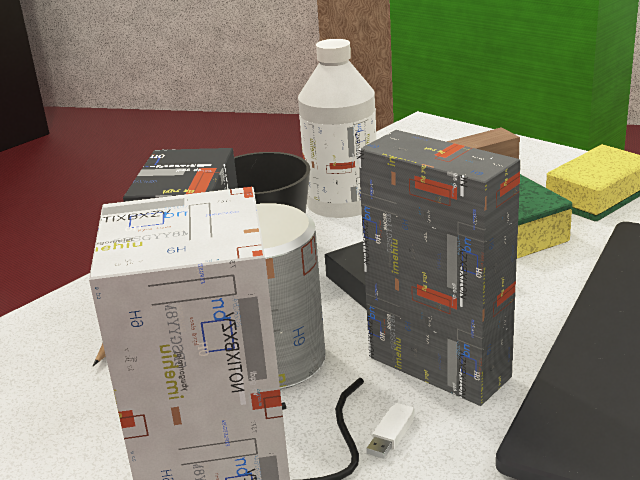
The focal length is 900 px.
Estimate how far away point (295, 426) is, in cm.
58.2
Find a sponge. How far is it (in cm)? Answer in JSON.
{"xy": [597, 181], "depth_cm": 79.4}
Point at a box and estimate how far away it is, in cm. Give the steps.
Position in the image: (440, 261)
Edges: (430, 383), (440, 140)
Span in pixels = √((440 − 430)² + (383 − 140)²) = 243 px
Physical span ≈ 16.5 cm
Depth = focal length × physical span ÷ span in pixels = 900 × 16.5 ÷ 243 = 61.1 cm
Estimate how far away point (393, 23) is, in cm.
203.7
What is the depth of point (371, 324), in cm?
62.5
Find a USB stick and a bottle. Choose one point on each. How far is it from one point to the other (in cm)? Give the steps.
USB stick: pixel (390, 430), depth ≈ 56.0 cm
Bottle: pixel (335, 130), depth ≈ 79.8 cm
Difference in the image plane ≈ 21.7 cm
Depth difference = 79.8 − 56.0 = 23.8 cm
Straight-line distance = √(difference in the image plane² + depth difference²) = √(21.7² + 23.8²) = 32.2 cm
